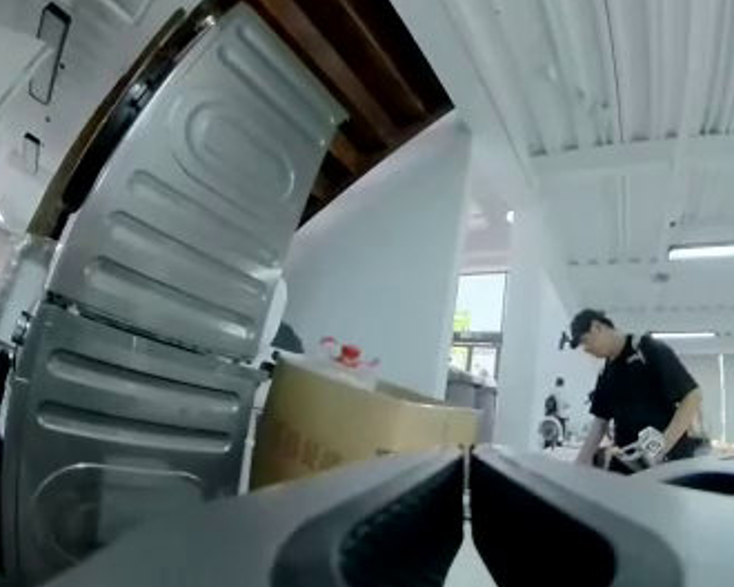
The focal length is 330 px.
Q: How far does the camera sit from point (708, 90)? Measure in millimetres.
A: 1042 millimetres
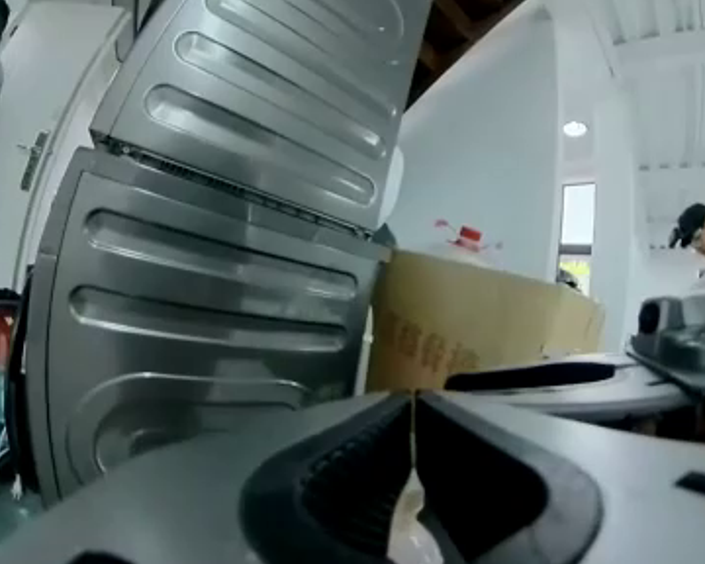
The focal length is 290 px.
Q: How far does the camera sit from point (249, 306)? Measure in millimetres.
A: 435 millimetres
